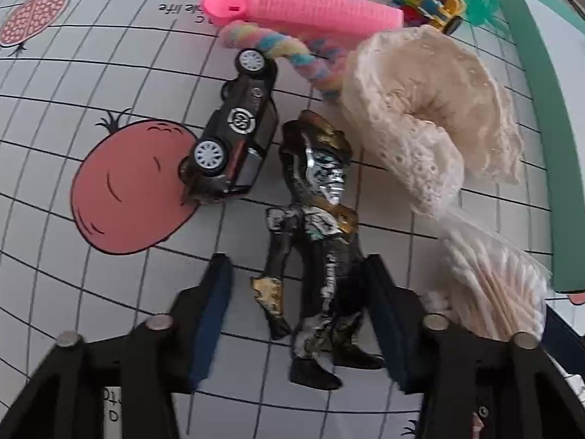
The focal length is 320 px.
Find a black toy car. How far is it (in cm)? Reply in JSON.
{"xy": [222, 167], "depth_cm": 12.2}
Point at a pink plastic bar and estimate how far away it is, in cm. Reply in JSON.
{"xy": [294, 10], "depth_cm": 15.3}
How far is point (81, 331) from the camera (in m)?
0.115
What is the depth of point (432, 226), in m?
0.157
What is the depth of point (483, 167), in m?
0.137
